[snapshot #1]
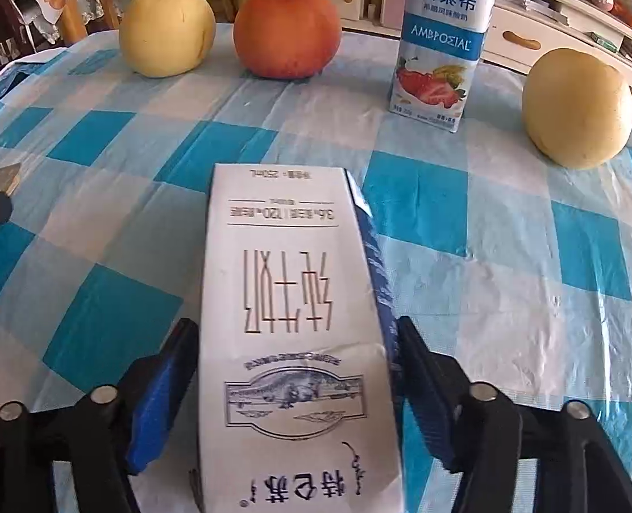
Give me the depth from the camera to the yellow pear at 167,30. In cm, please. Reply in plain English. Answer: The camera sees the yellow pear at 167,30 at a depth of 19.2 centimetres.
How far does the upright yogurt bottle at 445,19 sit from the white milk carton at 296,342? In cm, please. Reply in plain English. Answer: The vector from the white milk carton at 296,342 to the upright yogurt bottle at 445,19 has a length of 16.9 centimetres.
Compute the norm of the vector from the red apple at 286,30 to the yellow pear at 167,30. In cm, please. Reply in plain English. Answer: Taking depth into account, the red apple at 286,30 and the yellow pear at 167,30 are 8.9 centimetres apart.
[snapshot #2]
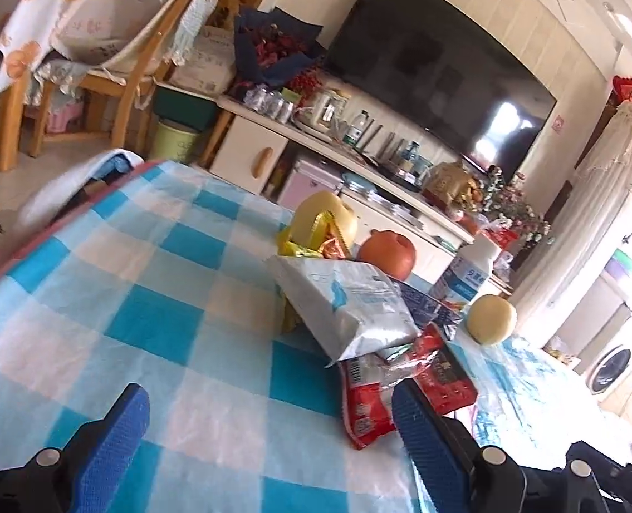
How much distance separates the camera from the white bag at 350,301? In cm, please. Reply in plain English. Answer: Looking through the camera, the white bag at 350,301 is about 24.6 centimetres away.
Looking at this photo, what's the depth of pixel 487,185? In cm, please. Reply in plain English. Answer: Seen from the camera, pixel 487,185 lies at a depth of 172.8 centimetres.
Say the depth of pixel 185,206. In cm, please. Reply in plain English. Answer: The estimated depth of pixel 185,206 from the camera is 35.5 centimetres.
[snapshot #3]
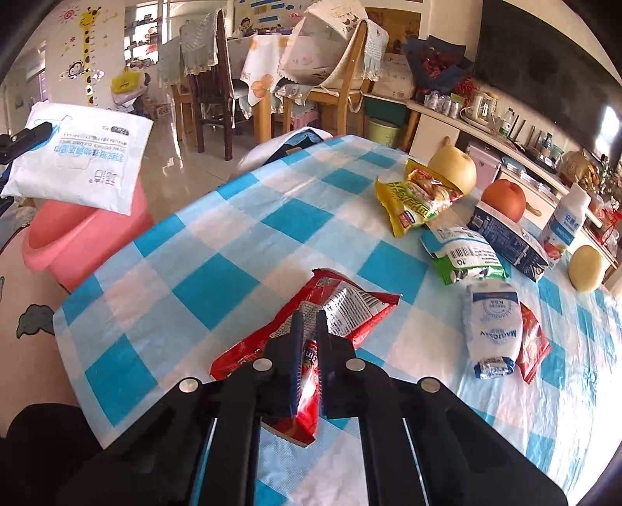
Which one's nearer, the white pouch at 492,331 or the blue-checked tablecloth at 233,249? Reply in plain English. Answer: Between the white pouch at 492,331 and the blue-checked tablecloth at 233,249, the one more in the foreground is the white pouch.
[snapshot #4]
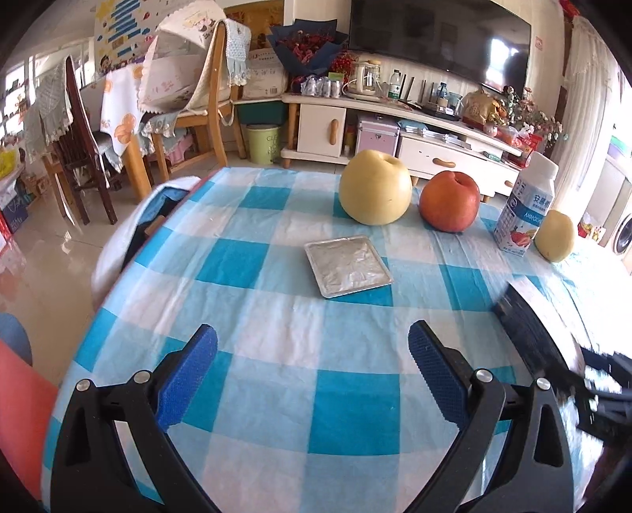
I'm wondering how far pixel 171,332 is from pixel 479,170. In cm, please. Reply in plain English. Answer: The distance separating pixel 479,170 and pixel 171,332 is roughly 155.5 centimetres.
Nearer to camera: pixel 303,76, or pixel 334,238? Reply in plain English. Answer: Measured from the camera, the closer of pixel 303,76 and pixel 334,238 is pixel 334,238.
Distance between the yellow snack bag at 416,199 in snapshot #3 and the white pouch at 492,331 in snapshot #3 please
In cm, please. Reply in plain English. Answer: Taking depth into account, the yellow snack bag at 416,199 in snapshot #3 and the white pouch at 492,331 in snapshot #3 are 16.1 centimetres apart.
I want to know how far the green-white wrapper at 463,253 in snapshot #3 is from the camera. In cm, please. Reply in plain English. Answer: As far as I can tell, the green-white wrapper at 463,253 in snapshot #3 is 19.5 centimetres from the camera.
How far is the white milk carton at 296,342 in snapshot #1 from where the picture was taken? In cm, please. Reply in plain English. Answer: The scene depth at the white milk carton at 296,342 in snapshot #1 is 9.7 centimetres.
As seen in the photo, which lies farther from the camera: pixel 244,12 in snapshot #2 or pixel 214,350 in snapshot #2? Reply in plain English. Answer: Of pixel 244,12 in snapshot #2 and pixel 214,350 in snapshot #2, the one farther from the camera is pixel 244,12 in snapshot #2.
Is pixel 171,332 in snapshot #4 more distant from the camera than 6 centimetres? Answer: yes
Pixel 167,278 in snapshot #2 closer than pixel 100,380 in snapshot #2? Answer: no
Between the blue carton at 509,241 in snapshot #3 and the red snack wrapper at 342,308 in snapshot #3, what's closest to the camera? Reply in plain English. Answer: The nearer to the camera, of the blue carton at 509,241 in snapshot #3 and the red snack wrapper at 342,308 in snapshot #3, is the red snack wrapper.
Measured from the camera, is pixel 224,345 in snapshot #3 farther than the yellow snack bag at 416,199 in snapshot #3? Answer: no
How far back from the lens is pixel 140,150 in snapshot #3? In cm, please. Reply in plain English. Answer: Pixel 140,150 in snapshot #3 has a depth from the camera of 15.3 centimetres.
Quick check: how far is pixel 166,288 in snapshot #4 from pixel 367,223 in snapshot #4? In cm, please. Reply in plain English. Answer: The direct distance between pixel 166,288 in snapshot #4 and pixel 367,223 in snapshot #4 works out to 20.3 centimetres.
